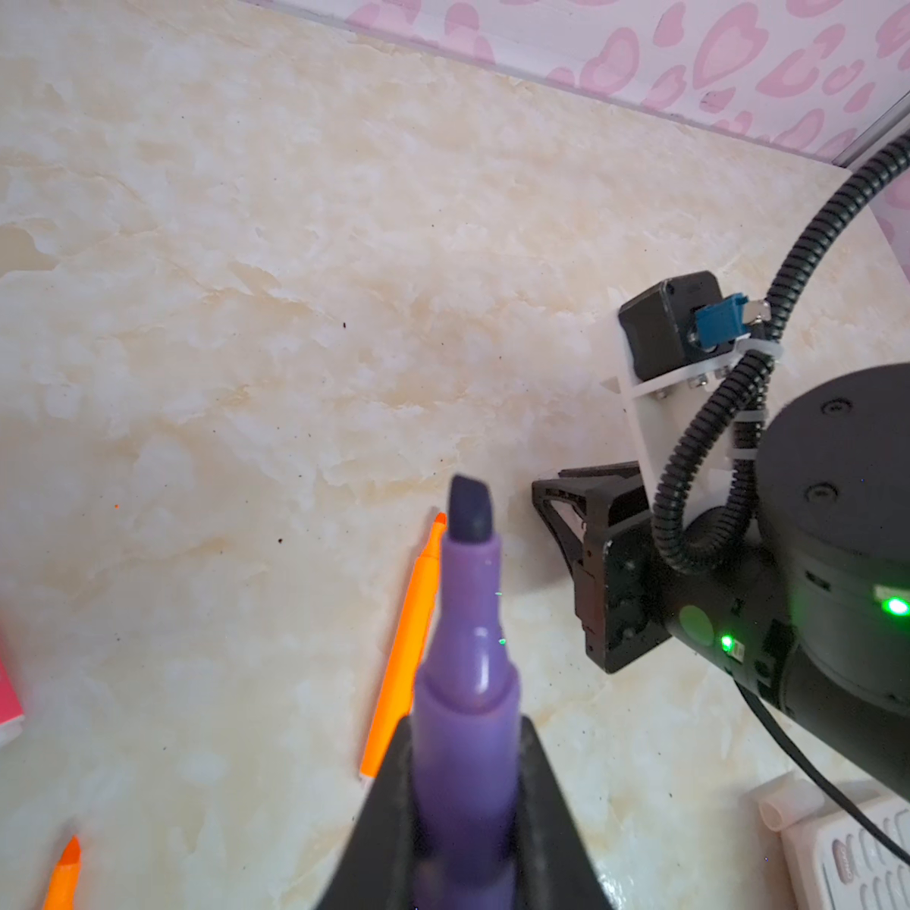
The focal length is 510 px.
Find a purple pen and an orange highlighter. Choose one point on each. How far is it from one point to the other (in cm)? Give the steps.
Purple pen: pixel (467, 680), depth ~ 6.3 cm
Orange highlighter: pixel (396, 693), depth ~ 23.1 cm
Gap across the image ~ 8.1 cm
Depth gap = 23.1 - 6.3 = 16.8 cm
Straight-line distance = sqrt(gap across the image**2 + depth gap**2) = sqrt(8.1**2 + 16.8**2) = 18.7 cm
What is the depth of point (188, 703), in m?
0.212
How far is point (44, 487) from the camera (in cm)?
22.1
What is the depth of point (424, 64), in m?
0.416
